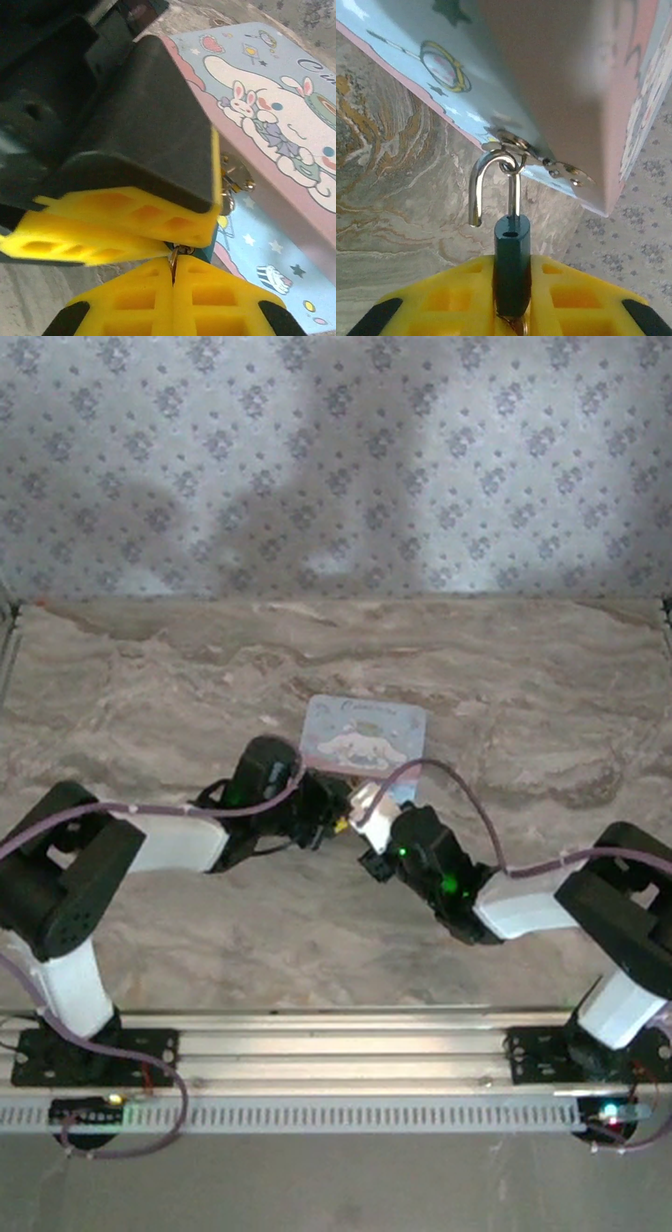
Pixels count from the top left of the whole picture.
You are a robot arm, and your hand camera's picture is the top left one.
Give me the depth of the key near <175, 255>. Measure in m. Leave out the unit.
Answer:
0.090
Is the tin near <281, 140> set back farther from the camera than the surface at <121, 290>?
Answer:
yes
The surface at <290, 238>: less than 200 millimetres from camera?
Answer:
yes
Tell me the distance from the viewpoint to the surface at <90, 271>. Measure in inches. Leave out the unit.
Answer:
5.6
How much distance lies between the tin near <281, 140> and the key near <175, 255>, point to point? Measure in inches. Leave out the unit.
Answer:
3.0
